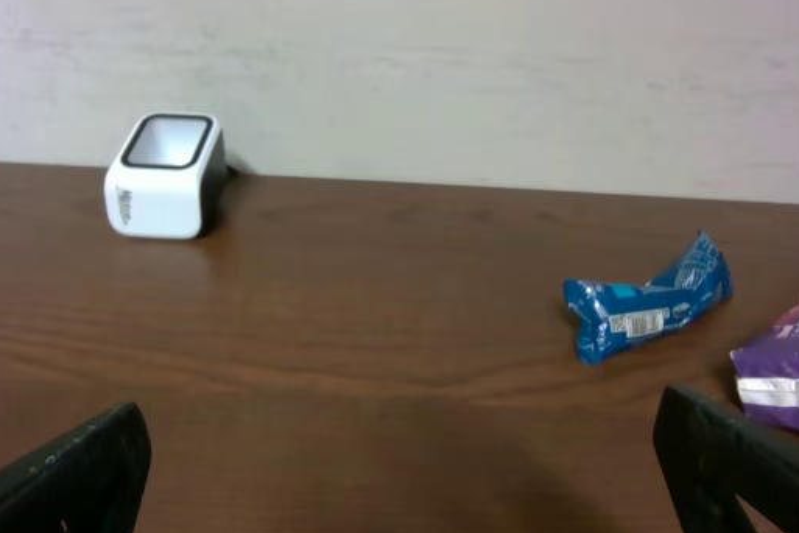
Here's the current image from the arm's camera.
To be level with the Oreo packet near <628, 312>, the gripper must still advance 24.0 centimetres.
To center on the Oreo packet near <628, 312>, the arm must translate right.
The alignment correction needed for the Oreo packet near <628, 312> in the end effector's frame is 16.9 centimetres right and 11.4 centimetres down.
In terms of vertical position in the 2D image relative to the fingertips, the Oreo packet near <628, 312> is further up.
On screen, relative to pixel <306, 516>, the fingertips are higher.
